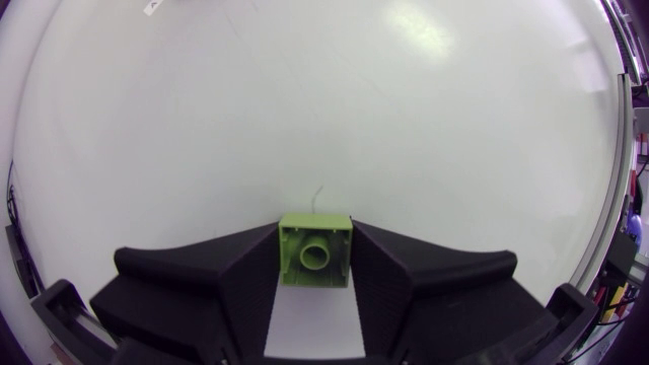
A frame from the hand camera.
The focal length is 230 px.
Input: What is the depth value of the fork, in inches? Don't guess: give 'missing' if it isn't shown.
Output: missing
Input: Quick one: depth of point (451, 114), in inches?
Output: 4.4 inches.
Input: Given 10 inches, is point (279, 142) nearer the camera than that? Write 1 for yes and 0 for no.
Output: 1
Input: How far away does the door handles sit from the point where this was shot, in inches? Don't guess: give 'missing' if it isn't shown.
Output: missing
